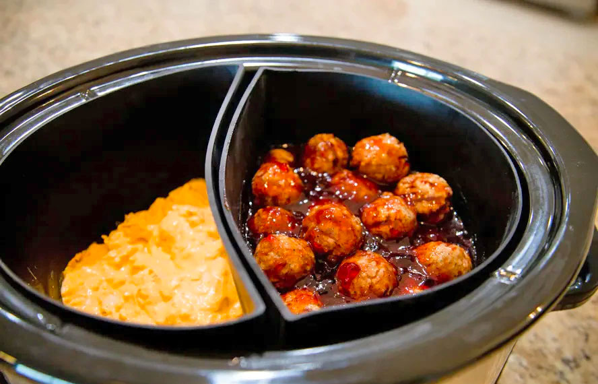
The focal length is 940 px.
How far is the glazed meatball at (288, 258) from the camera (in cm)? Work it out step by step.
Edge pixels: (262, 237), (295, 284)
Physical size ~ 2.8 cm
Apparent size = sqrt((295 - 262)**2 + (284 - 237)**2) = 57 px
Distance = focal length * physical size / apparent size = 940 * 2.8 / 57 = 46.2 cm
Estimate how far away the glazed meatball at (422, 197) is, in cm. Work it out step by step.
Edge pixels: (406, 175), (448, 213)
Physical size ~ 3.0 cm
Apparent size = sqrt((448 - 406)**2 + (213 - 175)**2) = 57 px
Distance = focal length * physical size / apparent size = 940 * 3.0 / 57 = 49.5 cm
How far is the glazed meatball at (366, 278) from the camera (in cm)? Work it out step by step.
Edge pixels: (335, 275), (397, 275)
Physical size ~ 3.0 cm
Apparent size = 397 - 335 = 62 px
Distance = focal length * physical size / apparent size = 940 * 3.0 / 62 = 45.5 cm
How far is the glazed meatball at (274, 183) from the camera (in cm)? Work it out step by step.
Edge pixels: (251, 184), (302, 184)
Physical size ~ 2.7 cm
Apparent size = 302 - 251 = 51 px
Distance = focal length * physical size / apparent size = 940 * 2.7 / 51 = 49.8 cm
